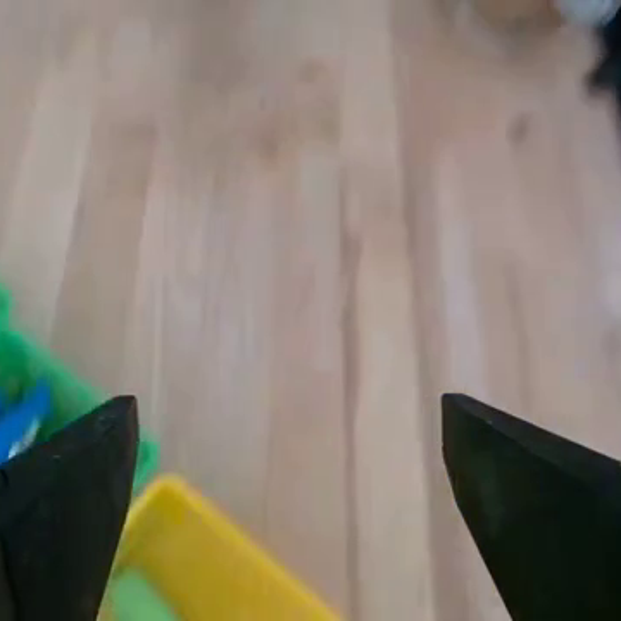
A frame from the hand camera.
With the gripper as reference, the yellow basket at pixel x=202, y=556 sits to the left.
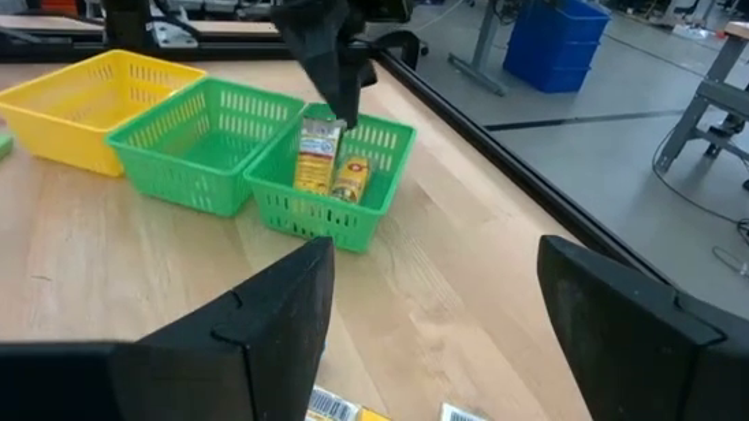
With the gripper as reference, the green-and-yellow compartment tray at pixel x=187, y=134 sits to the left.
